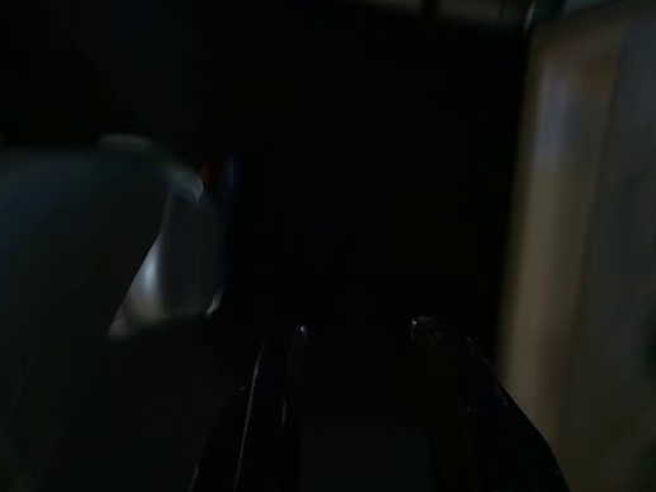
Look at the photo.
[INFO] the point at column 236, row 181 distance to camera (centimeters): 61.9
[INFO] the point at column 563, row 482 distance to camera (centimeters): 6.8
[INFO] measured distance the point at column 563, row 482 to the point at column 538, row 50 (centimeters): 59.2
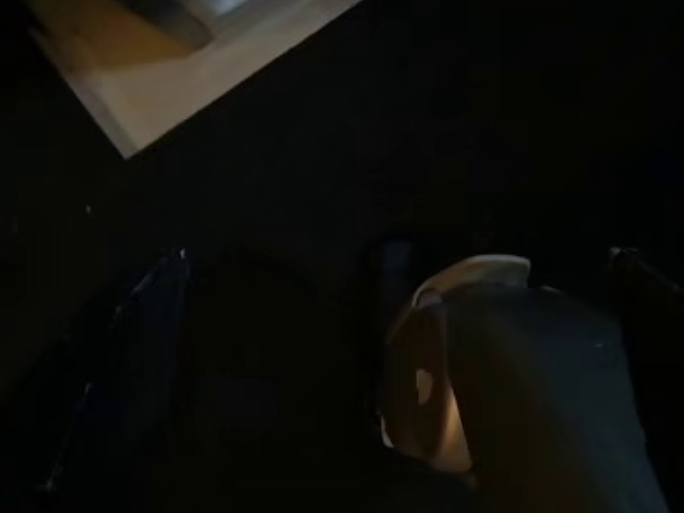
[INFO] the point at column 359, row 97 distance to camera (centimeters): 64.3
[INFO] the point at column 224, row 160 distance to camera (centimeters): 64.6
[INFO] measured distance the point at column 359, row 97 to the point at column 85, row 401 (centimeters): 59.2
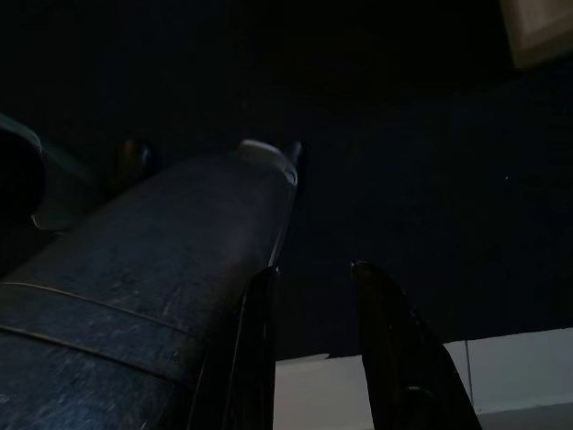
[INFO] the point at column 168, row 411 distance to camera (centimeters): 7.8
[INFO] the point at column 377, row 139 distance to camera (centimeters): 59.7
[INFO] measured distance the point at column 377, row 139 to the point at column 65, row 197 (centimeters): 44.6
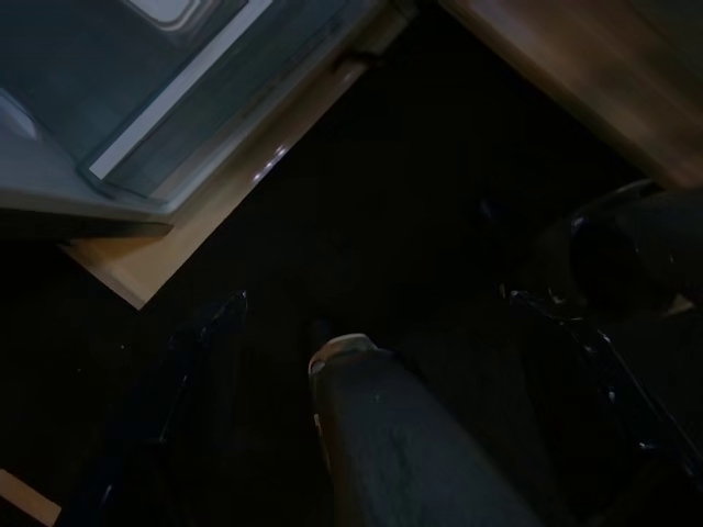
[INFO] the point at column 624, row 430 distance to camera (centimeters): 6.6
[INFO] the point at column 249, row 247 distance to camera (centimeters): 66.0
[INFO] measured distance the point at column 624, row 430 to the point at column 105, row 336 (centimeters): 69.3
